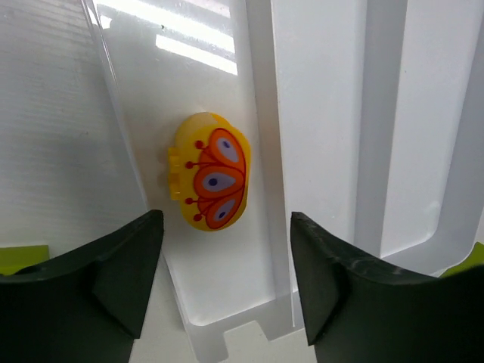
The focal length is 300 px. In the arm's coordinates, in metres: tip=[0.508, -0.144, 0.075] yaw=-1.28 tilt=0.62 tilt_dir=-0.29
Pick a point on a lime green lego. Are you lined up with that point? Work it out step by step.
Lime green lego: at (16, 259)
Where the gripper would land if lowered vertically: (214, 202)
Error right in the image ~ -0.109 m
Error up in the image ~ -0.031 m
Image right, in the arm's axes = (cos(yaw), sin(yaw)) = (cos(-1.28), sin(-1.28)) = (0.287, -0.958)
Image up, in the arm's axes = (-sin(yaw), cos(yaw)) = (0.958, 0.287)
Move = error right * image right + error up * image up = -0.109 * (0.287, -0.958) + (-0.031) * (0.958, 0.287) = (-0.061, 0.096) m
Target = tip + move = (0.508, -0.144) + (-0.061, 0.096) = (0.447, -0.048) m
Distance to move = sqrt((-0.061)**2 + 0.096**2) = 0.114 m
Lined up (within 0.02 m)? 0.114 >= 0.02, so no
